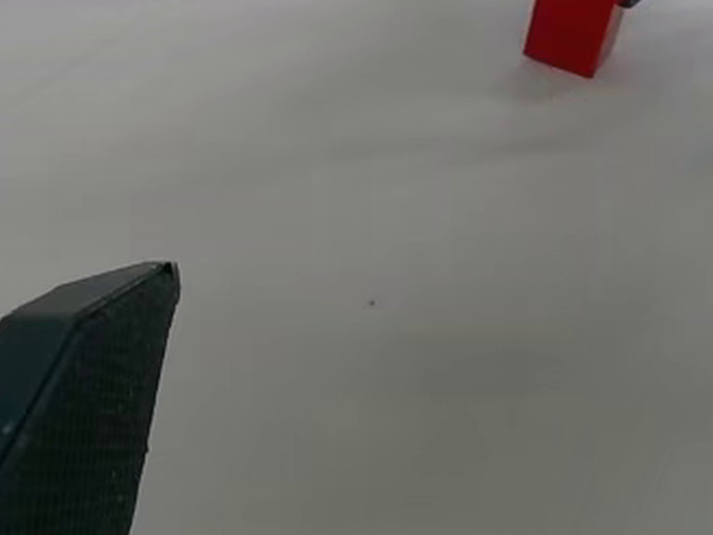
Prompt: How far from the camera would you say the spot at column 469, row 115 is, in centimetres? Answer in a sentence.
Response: In this image, the depth of the spot at column 469, row 115 is roughly 32 cm.

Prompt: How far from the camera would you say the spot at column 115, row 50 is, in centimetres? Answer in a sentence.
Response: In this image, the depth of the spot at column 115, row 50 is roughly 37 cm.

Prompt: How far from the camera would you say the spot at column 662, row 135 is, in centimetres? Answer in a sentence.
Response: In this image, the depth of the spot at column 662, row 135 is roughly 31 cm.

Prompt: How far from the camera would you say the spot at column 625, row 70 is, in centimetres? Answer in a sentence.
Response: In this image, the depth of the spot at column 625, row 70 is roughly 34 cm.

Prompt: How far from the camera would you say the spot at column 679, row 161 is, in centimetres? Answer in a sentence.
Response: In this image, the depth of the spot at column 679, row 161 is roughly 30 cm.

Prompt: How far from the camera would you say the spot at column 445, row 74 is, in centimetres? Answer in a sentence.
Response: In this image, the depth of the spot at column 445, row 74 is roughly 34 cm.

